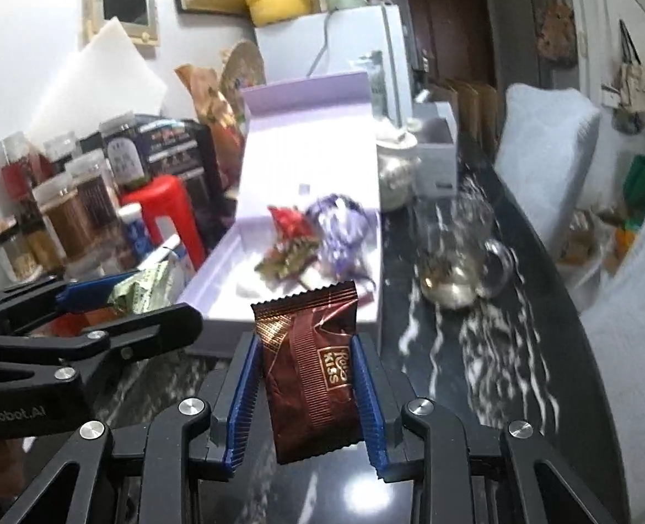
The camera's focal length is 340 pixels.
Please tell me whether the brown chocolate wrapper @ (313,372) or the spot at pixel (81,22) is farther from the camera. the spot at pixel (81,22)
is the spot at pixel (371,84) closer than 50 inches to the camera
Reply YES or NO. YES
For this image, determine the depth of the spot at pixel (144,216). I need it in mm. 428 millimetres
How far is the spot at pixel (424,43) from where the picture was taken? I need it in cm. 315.9 centimetres
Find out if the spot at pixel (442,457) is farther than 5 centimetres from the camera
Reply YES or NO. YES
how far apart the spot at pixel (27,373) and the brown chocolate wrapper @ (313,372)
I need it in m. 0.099 metres
